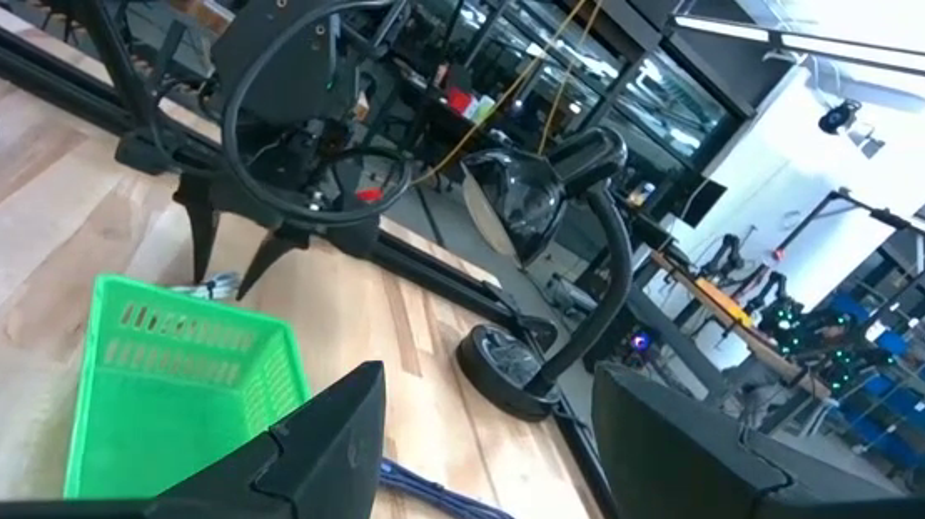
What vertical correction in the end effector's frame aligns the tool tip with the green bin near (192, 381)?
down by 11.2cm
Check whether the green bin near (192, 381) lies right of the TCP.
no
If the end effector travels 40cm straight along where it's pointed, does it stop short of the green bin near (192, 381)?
no
